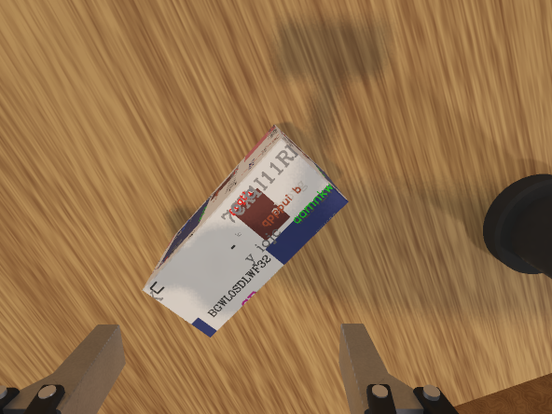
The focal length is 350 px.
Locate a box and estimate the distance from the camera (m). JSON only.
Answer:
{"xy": [244, 233], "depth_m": 0.220}

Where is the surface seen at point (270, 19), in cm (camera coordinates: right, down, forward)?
(-0.4, -14.0, 26.4)

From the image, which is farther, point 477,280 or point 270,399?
point 270,399

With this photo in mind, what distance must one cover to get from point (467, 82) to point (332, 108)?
0.110 meters

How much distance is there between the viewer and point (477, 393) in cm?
38.9

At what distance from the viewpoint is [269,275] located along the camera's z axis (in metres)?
0.230

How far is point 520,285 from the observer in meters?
0.348

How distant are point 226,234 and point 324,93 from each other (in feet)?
0.468

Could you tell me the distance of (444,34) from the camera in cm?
27.3

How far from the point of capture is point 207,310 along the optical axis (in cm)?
23.6

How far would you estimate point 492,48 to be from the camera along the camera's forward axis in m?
0.278

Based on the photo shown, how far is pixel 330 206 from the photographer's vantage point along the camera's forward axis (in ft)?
0.712

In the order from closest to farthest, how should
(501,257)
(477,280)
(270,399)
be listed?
(501,257), (477,280), (270,399)

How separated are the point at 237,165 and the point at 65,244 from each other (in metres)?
0.169

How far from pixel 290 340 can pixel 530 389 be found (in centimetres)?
48.1

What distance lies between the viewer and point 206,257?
8.81 inches

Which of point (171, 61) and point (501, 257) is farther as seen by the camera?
point (501, 257)

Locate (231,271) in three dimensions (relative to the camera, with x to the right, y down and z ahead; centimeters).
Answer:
(-2.9, 4.2, 22.8)
